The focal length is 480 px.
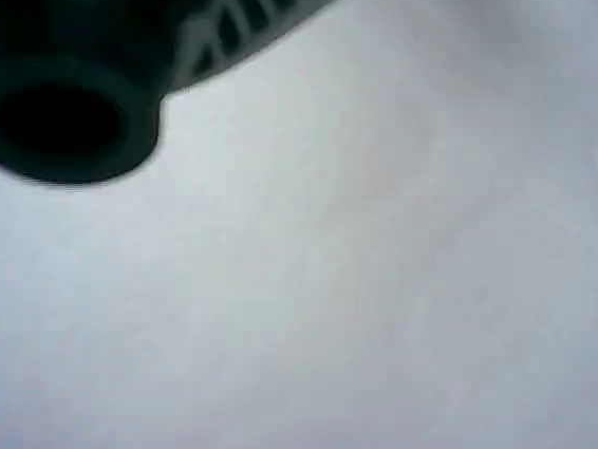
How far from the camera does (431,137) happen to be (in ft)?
0.639

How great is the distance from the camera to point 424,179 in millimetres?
202

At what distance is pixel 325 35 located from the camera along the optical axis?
0.591 feet

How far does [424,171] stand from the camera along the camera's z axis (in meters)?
0.200

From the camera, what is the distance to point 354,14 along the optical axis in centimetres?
17.7

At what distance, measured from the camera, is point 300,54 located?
0.183 metres

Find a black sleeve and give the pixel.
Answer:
(61,118)
